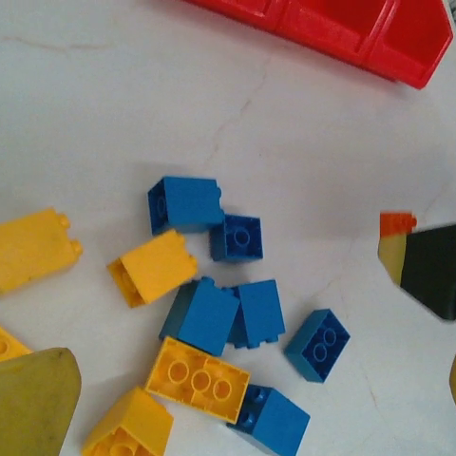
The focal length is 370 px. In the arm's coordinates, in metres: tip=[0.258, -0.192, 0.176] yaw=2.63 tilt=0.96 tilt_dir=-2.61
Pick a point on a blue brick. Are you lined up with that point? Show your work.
Blue brick: at (273, 423)
Going straight down, the gripper lands at: (103, 362)
Offset right in the image ≈ 0.101 m
Offset up in the image ≈ -0.037 m
Image right, in the arm's axes = (cos(yaw), sin(yaw)) = (cos(2.63), sin(2.63)) = (-0.872, 0.490)
Image up, in the arm's axes = (-sin(yaw), cos(yaw)) = (-0.490, -0.872)
Move = offset right × image right + offset up × image up = 0.101 × (-0.872, 0.490) + (-0.037) × (-0.490, -0.872) = (-0.070, 0.082) m
Target = tip + move = (0.258, -0.192) + (-0.070, 0.082) = (0.188, -0.110) m
Length of the move = √((-0.070)² + 0.082²) = 0.108 m
Lined up (within 0.02 m)? 0.108 ≥ 0.02, so no
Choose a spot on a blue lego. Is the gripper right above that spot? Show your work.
Blue lego: at (315, 347)
Going straight down, the gripper lands at: (103, 362)
Offset right in the image ≈ 0.147 m
Offset up in the image ≈ 0.010 m
Image right, in the arm's axes = (cos(yaw), sin(yaw)) = (cos(2.63), sin(2.63)) = (-0.872, 0.490)
Image up, in the arm's axes = (-sin(yaw), cos(yaw)) = (-0.490, -0.872)
Move = offset right × image right + offset up × image up = 0.147 × (-0.872, 0.490) + 0.010 × (-0.490, -0.872) = (-0.133, 0.063) m
Target = tip + move = (0.258, -0.192) + (-0.133, 0.063) = (0.125, -0.129) m
Length of the move = √((-0.133)² + 0.063²) = 0.147 m
Lined up (within 0.02 m)? 0.147 ≥ 0.02, so no
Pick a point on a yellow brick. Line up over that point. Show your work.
Yellow brick: at (20, 251)
Going straight down, the gripper lands at: (103, 362)
Offset right in the image ≈ -0.054 m
Offset up in the image ≈ 0.052 m
Image right, in the arm's axes = (cos(yaw), sin(yaw)) = (cos(2.63), sin(2.63)) = (-0.872, 0.490)
Image up, in the arm's axes = (-sin(yaw), cos(yaw)) = (-0.490, -0.872)
Move = offset right × image right + offset up × image up = -0.054 × (-0.872, 0.490) + 0.052 × (-0.490, -0.872) = (0.022, -0.072) m
Target = tip + move = (0.258, -0.192) + (0.022, -0.072) = (0.280, -0.264) m
Length of the move = √(0.022² + (-0.072)²) = 0.075 m
Lined up to begin with (within 0.02 m)? 0.075 ≥ 0.02, so no
